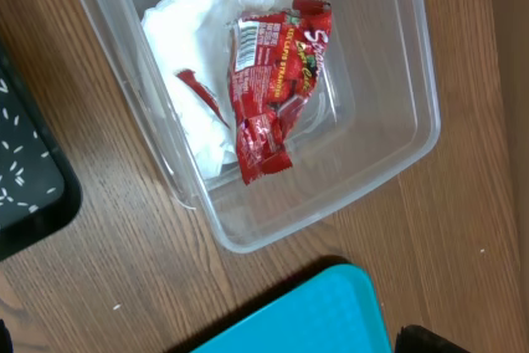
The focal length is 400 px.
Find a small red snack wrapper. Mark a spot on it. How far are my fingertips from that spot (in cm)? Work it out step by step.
Where the fingertips would meet: pixel (200, 340), depth ≈ 9.5 cm
Small red snack wrapper: pixel (281, 40), depth ≈ 26.7 cm
Forward = object depth - fingertip depth = 26.7 - 9.5 = 17.2 cm
Right of the fingertips ≈ 5.2 cm
Down from the fingertips ≈ -13.8 cm
Total distance = √(forward² + right² + down²) = √(17.2² + 5.2² + (-13.8)²) = 22.7 cm
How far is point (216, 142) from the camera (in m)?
0.31
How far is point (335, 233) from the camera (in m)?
0.41
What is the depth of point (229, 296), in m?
0.38
